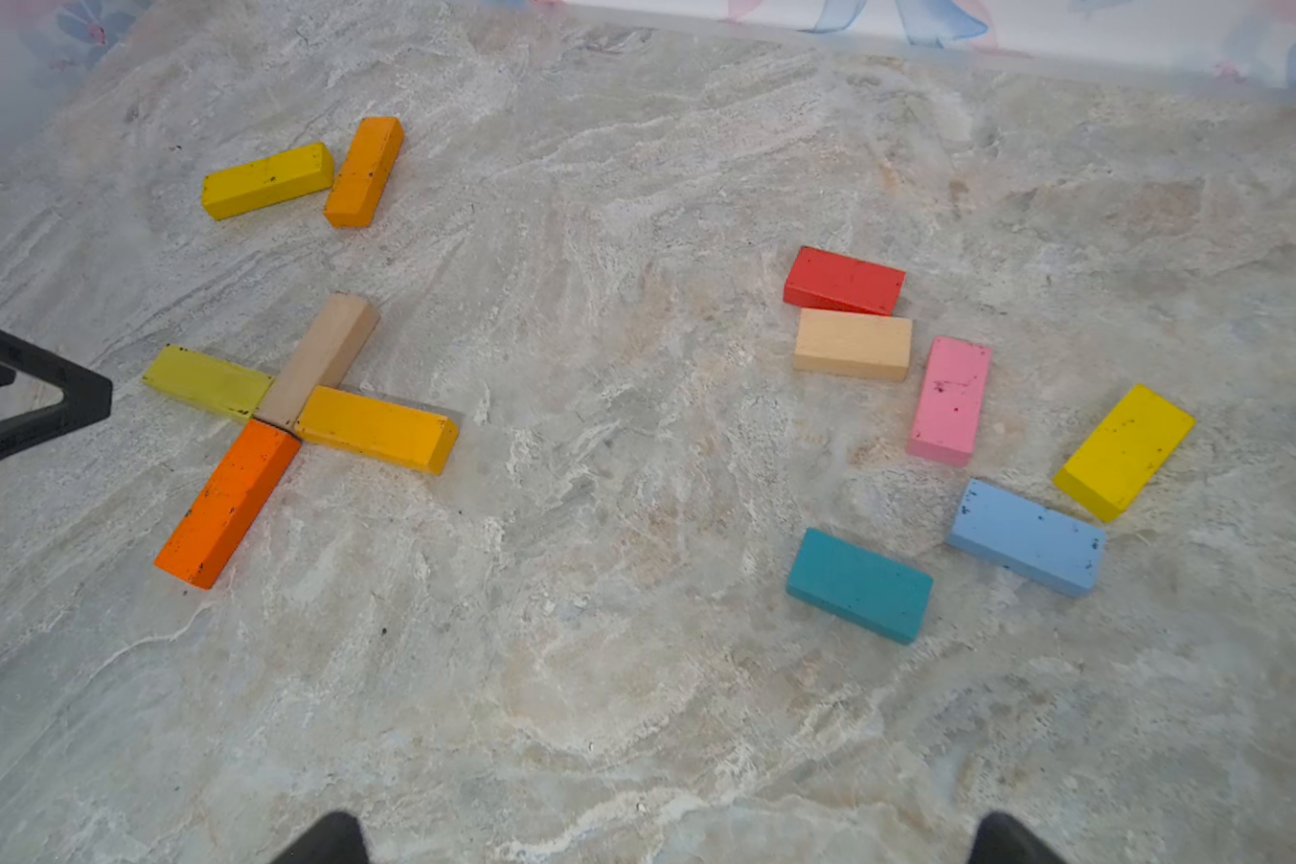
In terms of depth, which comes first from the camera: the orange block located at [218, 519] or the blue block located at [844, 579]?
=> blue block
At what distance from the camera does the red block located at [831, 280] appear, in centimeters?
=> 36.5
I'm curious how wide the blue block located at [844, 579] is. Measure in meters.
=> 0.032
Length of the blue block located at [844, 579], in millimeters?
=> 61
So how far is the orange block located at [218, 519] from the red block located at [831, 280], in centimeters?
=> 35.9
